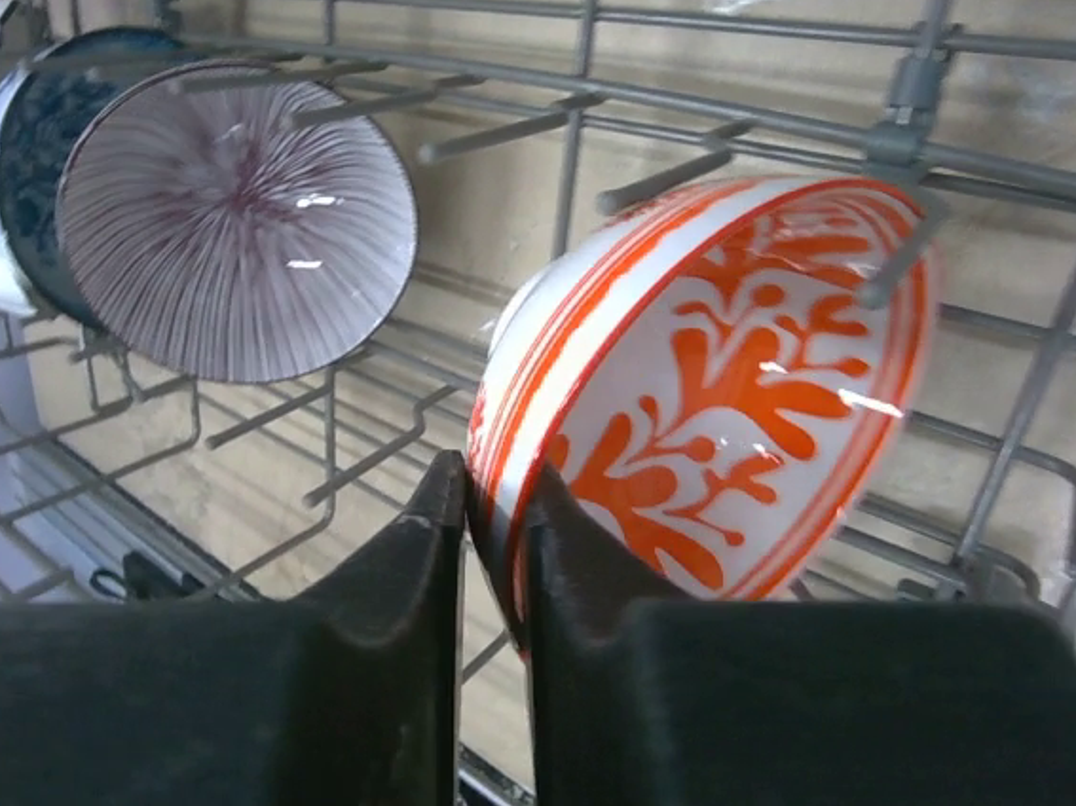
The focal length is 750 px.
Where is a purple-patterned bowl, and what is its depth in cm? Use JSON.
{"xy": [241, 245], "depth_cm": 28.8}
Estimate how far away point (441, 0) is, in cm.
27.5
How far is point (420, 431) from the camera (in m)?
0.35
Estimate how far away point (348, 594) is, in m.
0.08
